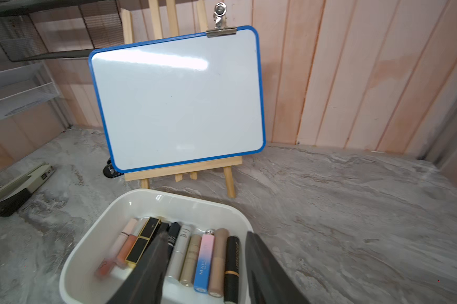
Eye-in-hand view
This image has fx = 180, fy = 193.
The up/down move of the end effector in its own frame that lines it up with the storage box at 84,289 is 0.18 meters down.
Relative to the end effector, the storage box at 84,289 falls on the left.
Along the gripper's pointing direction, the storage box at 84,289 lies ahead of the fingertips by 0.06 meters.
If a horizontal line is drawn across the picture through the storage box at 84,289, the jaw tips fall above it.
